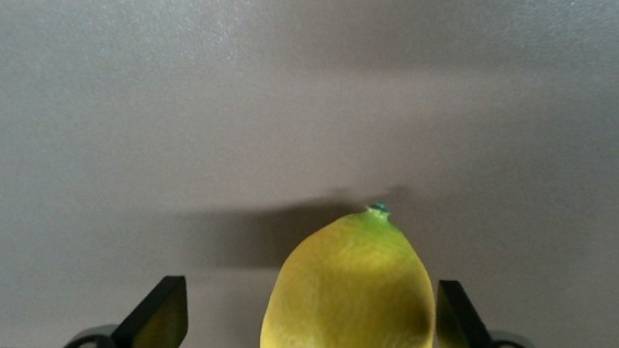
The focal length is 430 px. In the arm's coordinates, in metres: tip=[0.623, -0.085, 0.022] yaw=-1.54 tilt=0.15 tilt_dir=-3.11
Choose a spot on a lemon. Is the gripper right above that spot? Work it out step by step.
Lemon: at (347, 310)
Spot straight below the gripper: (312, 300)
Offset right in the image ~ 0.014 m
Offset up in the image ~ 0.017 m (measured parallel to the ground, though from here the point appears below the landing spot)
Image right, in the arm's axes = (cos(yaw), sin(yaw)) = (cos(-1.54), sin(-1.54)) = (0.031, -1.000)
Image up, in the arm's axes = (-sin(yaw), cos(yaw)) = (1.000, 0.031)
Move = offset right * image right + offset up * image up = 0.014 * (0.031, -1.000) + 0.017 * (1.000, 0.031) = (0.017, -0.013) m
Goal = tip + move = (0.623, -0.085) + (0.017, -0.013) = (0.640, -0.098) m
Distance to move = sqrt(0.017**2 + (-0.013)**2) = 0.021 m
Lined up (within 0.02 m)? 0.021 >= 0.02, so no
